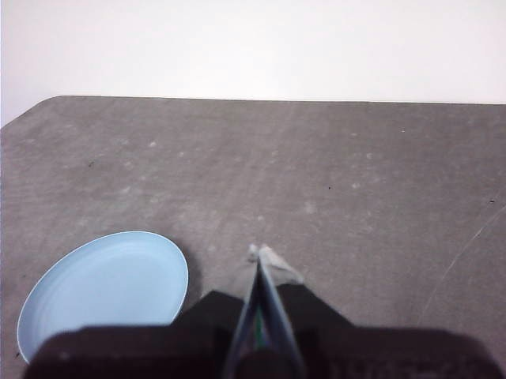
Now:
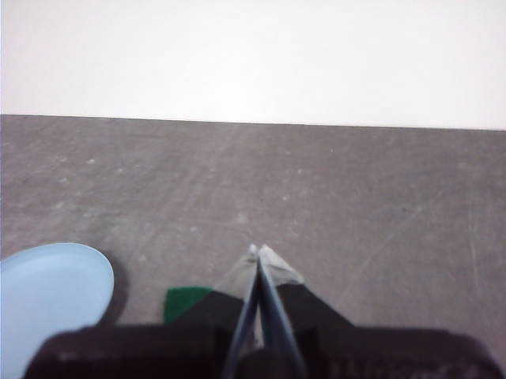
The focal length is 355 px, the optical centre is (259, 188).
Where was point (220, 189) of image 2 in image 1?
[284, 175]
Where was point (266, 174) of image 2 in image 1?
[332, 159]
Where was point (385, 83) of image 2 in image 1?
[466, 55]
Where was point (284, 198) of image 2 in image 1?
[353, 186]
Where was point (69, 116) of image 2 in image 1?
[126, 96]
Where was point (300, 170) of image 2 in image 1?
[369, 155]
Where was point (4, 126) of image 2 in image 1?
[65, 108]
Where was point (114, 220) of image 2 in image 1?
[180, 207]
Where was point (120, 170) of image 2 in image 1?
[181, 153]
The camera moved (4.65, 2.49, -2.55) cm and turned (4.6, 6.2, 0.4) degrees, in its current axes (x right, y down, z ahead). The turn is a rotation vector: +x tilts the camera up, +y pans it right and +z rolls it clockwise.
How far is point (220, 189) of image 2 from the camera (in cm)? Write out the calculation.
Same point in image 1: (284, 175)
Lens distortion: small
With the camera's turn undone = (284, 175) rotated by (-4.6, -6.2, -0.4) degrees = (246, 204)
Shift in x = 246 - 220 = 26 px
Pixels from centre = 246 - 259 = -13 px
Depth = (focal length · move right - pixels from centre · move ahead) / shift = (355 · 4.65 - (-13) · (-2.55)) / 26 = (1650.75 - 33.15) / 26 = 1617.6 / 26 = 62.2 cm
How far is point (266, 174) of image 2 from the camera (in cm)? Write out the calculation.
Same point in image 1: (332, 159)
Lens distortion: small
With the camera's turn undone = (332, 159) rotated by (-4.6, -6.2, -0.4) degrees = (292, 187)
Shift in x = 292 - 266 = 26 px
Pixels from centre = 292 - 259 = 33 px
Depth = (focal length · move right - pixels from centre · move ahead) / shift = (355 · 4.65 - 33 · (-2.55)) / 26 = (1650.75 - (-84.15)) / 26 = 1734.9 / 26 = 66.7 cm
